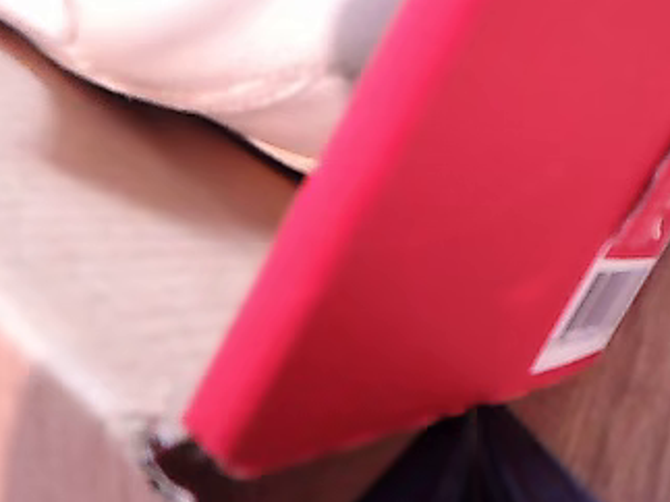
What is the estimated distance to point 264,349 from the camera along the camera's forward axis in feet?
0.251

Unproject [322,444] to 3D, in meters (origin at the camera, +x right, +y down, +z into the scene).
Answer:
(-0.001, 0.018, 0.091)

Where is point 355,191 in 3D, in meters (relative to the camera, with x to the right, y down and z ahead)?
(0.002, -0.005, 0.075)

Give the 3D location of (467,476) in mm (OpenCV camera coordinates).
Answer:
(16, 27, 111)

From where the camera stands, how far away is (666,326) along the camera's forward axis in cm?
16.6

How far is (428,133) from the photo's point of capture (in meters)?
0.076

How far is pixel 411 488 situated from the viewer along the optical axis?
0.103 m

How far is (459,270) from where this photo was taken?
3.66 inches

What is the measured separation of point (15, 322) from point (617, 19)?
6.3cm

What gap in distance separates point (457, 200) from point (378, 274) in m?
0.011

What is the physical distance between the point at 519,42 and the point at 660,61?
32 millimetres

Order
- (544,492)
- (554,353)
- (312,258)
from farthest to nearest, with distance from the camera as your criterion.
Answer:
(554,353), (544,492), (312,258)

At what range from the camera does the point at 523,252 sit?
0.103 meters

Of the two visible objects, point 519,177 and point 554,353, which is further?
point 554,353

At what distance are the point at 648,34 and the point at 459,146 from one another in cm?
3.0

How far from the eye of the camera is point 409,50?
0.071 meters

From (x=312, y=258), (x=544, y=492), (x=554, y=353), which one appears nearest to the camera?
(x=312, y=258)

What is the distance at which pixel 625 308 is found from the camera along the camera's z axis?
0.534 feet

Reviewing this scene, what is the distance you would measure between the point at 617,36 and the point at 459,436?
0.054 metres

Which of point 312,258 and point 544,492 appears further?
point 544,492

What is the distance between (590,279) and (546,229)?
2.7cm

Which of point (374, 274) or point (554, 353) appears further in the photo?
point (554, 353)

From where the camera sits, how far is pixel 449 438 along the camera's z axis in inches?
4.55
